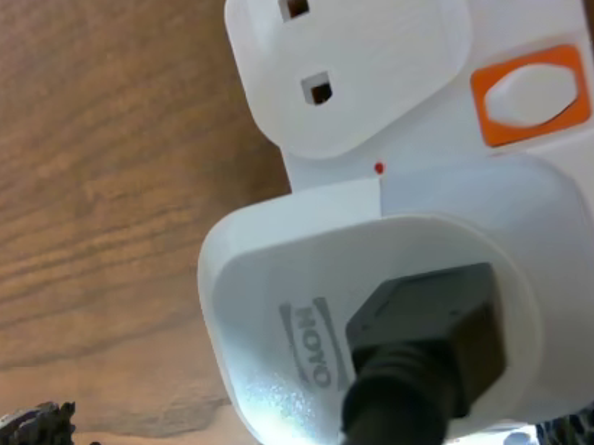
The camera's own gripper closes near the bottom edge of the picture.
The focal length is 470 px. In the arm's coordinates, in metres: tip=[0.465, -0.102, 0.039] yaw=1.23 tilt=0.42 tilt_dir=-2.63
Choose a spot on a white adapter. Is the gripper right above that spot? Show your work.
White adapter: at (275, 305)
Going straight down, the gripper lands at: (286, 428)
Gap right in the picture: about 0.001 m
Gap up in the picture: about 0.029 m
Picture right, in the arm's axes = (cos(yaw), sin(yaw)) = (cos(1.23), sin(1.23)) = (0.334, 0.942)
Picture up, in the arm's axes = (-sin(yaw), cos(yaw)) = (-0.942, 0.334)
Move = gap right * picture right + gap up * picture up = 0.001 * (0.334, 0.942) + 0.029 * (-0.942, 0.334) = (-0.027, 0.011) m
New position = tip + move = (0.465, -0.102) + (-0.027, 0.011) = (0.438, -0.091) m
Length of the move = sqrt((-0.027)^2 + 0.011^2) = 0.029 m
Lined up (within 0.02 m)? 0.029 >= 0.02, so no
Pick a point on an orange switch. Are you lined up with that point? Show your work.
Orange switch: at (529, 93)
Going straight down, the gripper lands at: (286, 428)
Gap right in the picture: about 0.042 m
Gap up in the picture: about 0.067 m
Picture right, in the arm's axes = (cos(yaw), sin(yaw)) = (cos(1.23), sin(1.23)) = (0.334, 0.942)
Picture up, in the arm's axes = (-sin(yaw), cos(yaw)) = (-0.942, 0.334)
Move = gap right * picture right + gap up * picture up = 0.042 * (0.334, 0.942) + 0.067 * (-0.942, 0.334) = (-0.049, 0.062) m
New position = tip + move = (0.465, -0.102) + (-0.049, 0.062) = (0.416, -0.040) m
Length of the move = sqrt((-0.049)^2 + 0.062^2) = 0.079 m
Lined up (within 0.02 m)? 0.079 >= 0.02, so no
